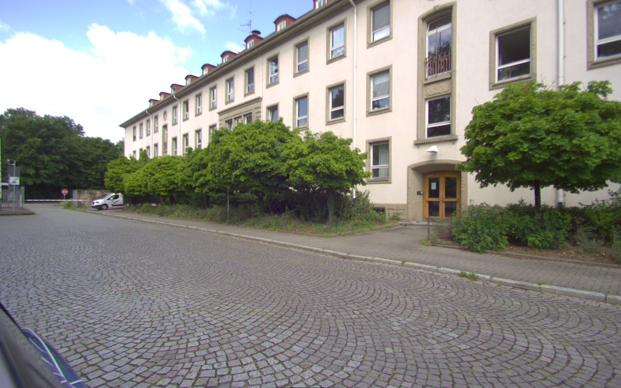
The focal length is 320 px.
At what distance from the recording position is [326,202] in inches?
582

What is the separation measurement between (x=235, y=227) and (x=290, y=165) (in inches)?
180

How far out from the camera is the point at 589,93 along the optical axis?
698cm

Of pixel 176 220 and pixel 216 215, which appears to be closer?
pixel 216 215

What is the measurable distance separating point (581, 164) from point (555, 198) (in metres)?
4.90

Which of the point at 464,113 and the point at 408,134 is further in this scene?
the point at 408,134

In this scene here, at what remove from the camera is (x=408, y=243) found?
1007 centimetres

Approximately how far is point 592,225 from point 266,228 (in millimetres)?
11235

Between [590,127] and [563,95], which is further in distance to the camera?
[563,95]

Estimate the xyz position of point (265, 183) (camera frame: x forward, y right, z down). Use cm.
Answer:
(1484, -187, -40)

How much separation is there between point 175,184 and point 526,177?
21446 millimetres

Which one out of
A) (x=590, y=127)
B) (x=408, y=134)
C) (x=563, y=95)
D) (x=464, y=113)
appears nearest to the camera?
(x=590, y=127)

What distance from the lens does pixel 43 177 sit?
231ft

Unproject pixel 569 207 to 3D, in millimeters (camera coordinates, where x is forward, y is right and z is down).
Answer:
(10061, 8235, 449)

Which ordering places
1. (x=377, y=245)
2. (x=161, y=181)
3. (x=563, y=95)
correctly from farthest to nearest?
(x=161, y=181)
(x=377, y=245)
(x=563, y=95)

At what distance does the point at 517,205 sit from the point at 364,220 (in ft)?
19.5

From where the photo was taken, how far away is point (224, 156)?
14945 millimetres

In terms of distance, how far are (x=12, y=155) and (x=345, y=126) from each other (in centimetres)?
8138

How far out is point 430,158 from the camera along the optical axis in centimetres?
1435

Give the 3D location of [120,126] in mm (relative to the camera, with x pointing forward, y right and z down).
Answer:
(49406, -28327, -9898)

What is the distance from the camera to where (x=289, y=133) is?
16.5m

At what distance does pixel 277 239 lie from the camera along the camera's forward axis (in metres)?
11.8

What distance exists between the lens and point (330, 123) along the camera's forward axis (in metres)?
18.7
